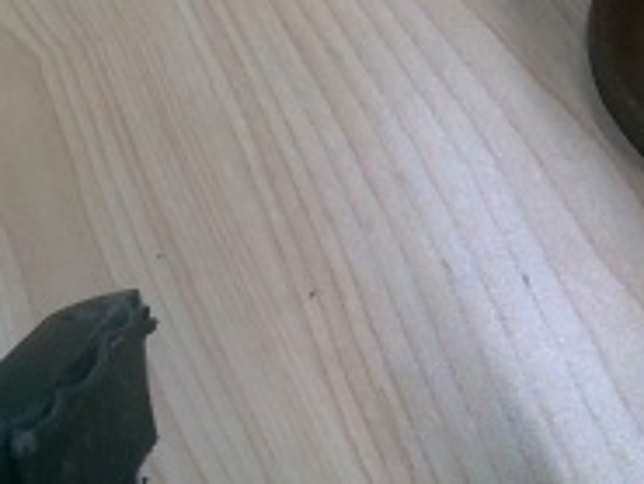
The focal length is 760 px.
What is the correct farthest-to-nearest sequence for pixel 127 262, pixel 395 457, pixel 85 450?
pixel 127 262 > pixel 395 457 > pixel 85 450

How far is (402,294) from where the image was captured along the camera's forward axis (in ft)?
0.55

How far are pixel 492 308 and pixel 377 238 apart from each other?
0.101 ft

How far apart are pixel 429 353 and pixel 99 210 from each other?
89 mm

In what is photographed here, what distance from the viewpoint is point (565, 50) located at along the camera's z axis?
0.619 feet

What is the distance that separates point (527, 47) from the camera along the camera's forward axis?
0.626ft

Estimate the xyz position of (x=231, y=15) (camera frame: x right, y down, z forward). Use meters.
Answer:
(-0.024, -0.061, 0.211)

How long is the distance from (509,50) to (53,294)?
0.413 feet

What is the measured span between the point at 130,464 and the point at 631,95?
0.13 m

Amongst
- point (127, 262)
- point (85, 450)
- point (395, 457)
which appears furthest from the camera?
point (127, 262)

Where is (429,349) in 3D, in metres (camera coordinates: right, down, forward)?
(0.023, 0.023, 0.159)

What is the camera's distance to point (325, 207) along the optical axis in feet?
0.59

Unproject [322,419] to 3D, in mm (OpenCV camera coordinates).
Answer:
(0, 37, 156)

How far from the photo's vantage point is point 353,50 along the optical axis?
0.653 ft

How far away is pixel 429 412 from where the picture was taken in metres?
0.15

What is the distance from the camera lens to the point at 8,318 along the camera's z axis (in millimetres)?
179

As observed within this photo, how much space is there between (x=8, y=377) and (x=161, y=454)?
87 mm

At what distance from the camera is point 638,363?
0.495 feet

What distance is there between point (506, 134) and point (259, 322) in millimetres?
73

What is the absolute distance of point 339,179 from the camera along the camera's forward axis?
0.597 ft

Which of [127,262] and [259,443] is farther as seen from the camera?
[127,262]

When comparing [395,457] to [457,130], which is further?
[457,130]
